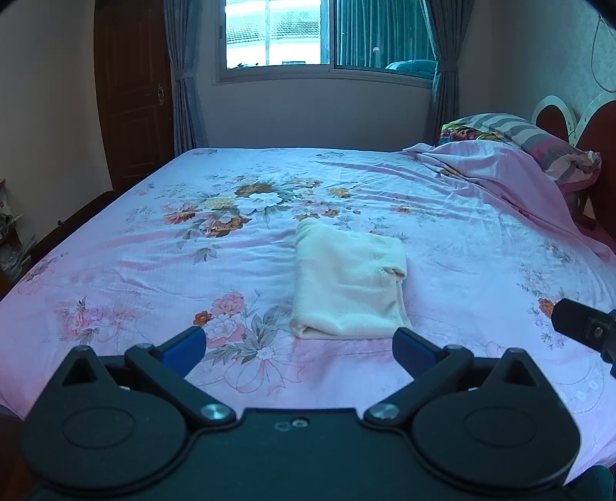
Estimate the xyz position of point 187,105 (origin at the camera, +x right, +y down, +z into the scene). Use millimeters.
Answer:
(-840, -1150, 1778)

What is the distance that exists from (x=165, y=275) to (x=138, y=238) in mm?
209

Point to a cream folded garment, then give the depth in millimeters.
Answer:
(348,283), 468 millimeters

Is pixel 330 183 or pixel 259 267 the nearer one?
pixel 259 267

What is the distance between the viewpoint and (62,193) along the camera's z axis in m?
1.80

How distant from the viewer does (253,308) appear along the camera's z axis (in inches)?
17.70

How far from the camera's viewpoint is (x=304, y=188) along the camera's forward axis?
34.71 inches

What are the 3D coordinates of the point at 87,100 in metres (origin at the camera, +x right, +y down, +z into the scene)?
(-1.956, -1.475, 1.769)

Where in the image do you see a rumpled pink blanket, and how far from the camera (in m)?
(496, 169), 0.784 m

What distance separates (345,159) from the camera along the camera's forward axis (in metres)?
1.17

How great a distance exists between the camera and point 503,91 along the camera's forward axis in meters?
1.39

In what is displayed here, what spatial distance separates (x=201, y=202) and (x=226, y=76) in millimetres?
1577

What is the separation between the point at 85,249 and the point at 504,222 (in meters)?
1.20

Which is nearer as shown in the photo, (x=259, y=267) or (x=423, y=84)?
(x=259, y=267)

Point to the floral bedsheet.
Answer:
[153, 246]

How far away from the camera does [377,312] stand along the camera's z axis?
43.4cm

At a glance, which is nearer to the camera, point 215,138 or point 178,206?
point 178,206

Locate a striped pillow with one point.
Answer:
[539, 142]

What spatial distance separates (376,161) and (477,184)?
0.45m

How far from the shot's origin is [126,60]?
1.64m

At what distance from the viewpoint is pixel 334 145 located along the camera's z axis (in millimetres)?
1975
